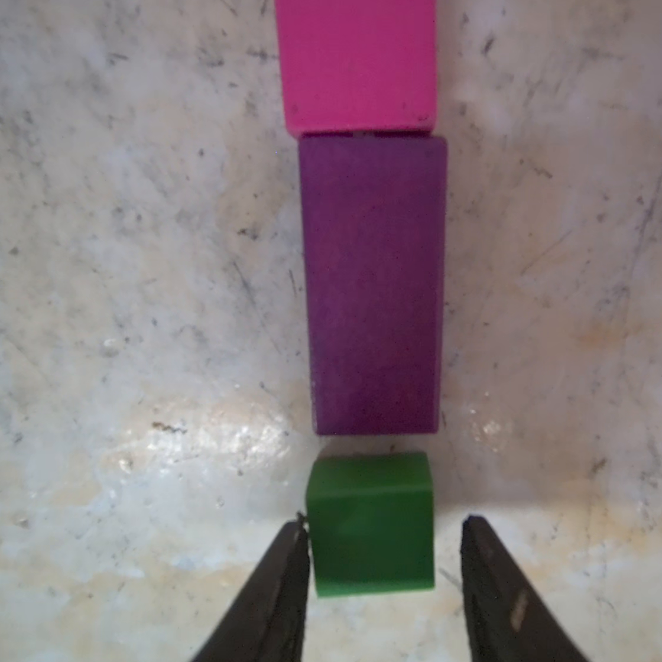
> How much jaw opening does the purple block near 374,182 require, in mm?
about 28 mm
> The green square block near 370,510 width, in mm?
about 29 mm
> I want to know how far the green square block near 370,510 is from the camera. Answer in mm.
about 93 mm
